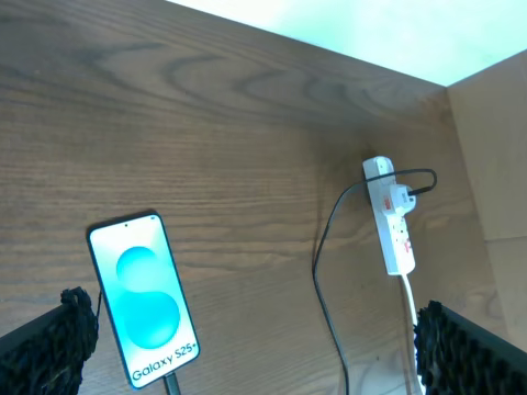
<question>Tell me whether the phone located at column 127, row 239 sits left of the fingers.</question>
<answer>yes</answer>
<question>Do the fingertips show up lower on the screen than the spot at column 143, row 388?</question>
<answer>No.</answer>
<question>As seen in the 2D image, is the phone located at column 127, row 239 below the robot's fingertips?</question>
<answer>No.</answer>
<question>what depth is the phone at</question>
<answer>It's 35.2 cm away.</answer>
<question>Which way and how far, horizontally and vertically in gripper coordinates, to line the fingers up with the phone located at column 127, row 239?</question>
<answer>The gripper should go 12.9 cm left and 12.0 cm down.</answer>
